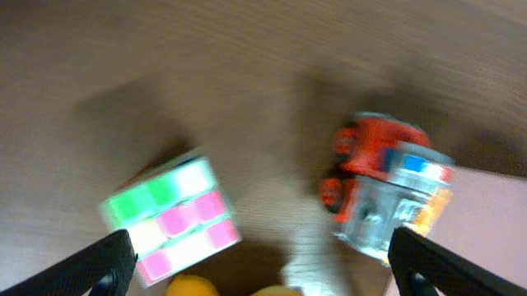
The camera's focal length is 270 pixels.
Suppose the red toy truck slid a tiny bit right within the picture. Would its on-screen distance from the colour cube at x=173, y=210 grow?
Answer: Yes
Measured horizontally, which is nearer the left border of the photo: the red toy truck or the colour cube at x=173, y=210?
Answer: The colour cube
